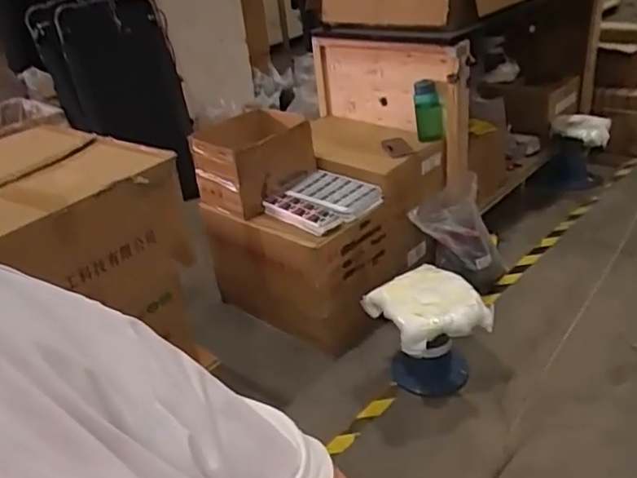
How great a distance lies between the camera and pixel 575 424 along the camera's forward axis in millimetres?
1672

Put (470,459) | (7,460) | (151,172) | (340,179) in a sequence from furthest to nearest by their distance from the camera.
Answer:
(340,179), (470,459), (151,172), (7,460)

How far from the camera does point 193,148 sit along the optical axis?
6.477 feet

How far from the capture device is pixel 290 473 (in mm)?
307

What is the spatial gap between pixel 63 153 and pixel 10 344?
4.638 ft

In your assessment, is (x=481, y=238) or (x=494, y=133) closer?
(x=481, y=238)

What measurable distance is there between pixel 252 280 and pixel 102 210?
2.490 ft

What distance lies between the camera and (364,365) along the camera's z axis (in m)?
1.97

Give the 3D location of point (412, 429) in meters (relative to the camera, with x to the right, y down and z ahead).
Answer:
(0.269, 0.544, 1.671)

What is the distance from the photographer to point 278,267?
6.155 ft

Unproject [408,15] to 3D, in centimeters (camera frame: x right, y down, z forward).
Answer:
(30.5, -75.4, 197.8)

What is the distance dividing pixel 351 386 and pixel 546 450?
1.990 feet

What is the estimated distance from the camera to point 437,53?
6.593 ft

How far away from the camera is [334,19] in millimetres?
2196

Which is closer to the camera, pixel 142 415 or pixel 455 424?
pixel 142 415

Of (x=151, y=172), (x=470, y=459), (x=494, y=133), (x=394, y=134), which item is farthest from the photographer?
(x=494, y=133)

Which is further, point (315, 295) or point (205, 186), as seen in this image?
point (205, 186)

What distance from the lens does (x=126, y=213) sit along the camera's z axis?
1.28 m

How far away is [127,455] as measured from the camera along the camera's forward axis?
21.0 centimetres

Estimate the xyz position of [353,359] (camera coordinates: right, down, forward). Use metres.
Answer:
(0.122, 0.413, 2.009)

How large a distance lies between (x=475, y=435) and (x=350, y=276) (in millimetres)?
595

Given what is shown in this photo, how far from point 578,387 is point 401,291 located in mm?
615

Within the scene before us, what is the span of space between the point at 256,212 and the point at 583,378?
114.9cm
